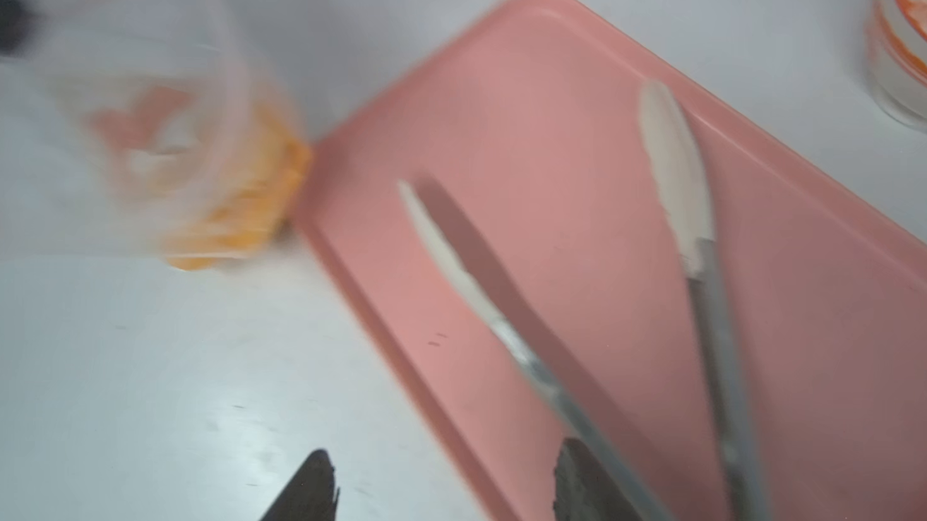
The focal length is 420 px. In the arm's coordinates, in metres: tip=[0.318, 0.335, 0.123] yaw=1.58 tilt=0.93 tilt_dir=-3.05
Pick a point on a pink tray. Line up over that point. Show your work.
Pink tray: pixel (866, 322)
Going straight down, the gripper lands at: (448, 462)
Error right in the image ~ 0.190 m
Error up in the image ~ 0.054 m
Image right, in the arm's axes = (cos(yaw), sin(yaw)) = (cos(1.58), sin(1.58)) = (-0.009, 1.000)
Image up, in the arm's axes = (-sin(yaw), cos(yaw)) = (-1.000, -0.009)
Move = error right * image right + error up * image up = 0.190 * (-0.009, 1.000) + 0.054 * (-1.000, -0.009) = (-0.056, 0.190) m
Target = tip + move = (0.318, 0.335) + (-0.056, 0.190) = (0.262, 0.525) m
Length of the move = sqrt((-0.056)**2 + 0.190**2) = 0.198 m
Already lined up (within 0.02 m)? 0.198 >= 0.02, so no
